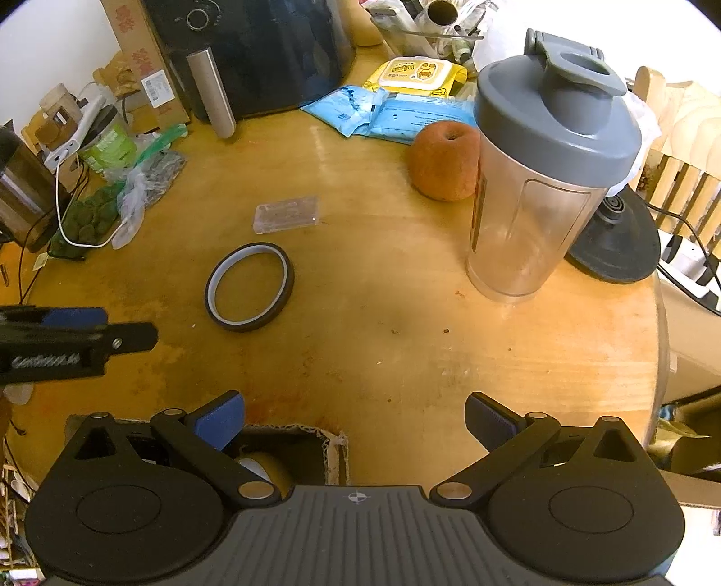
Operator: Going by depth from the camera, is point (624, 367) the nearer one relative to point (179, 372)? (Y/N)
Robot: Y
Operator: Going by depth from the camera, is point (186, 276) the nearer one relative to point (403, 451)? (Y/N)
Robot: N
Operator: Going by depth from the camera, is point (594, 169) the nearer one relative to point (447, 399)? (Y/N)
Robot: Y
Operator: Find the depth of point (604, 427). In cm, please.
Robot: It's roughly 7.3 centimetres from the lens.
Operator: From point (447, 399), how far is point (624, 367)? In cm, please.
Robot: The distance is about 16.6 centimetres.
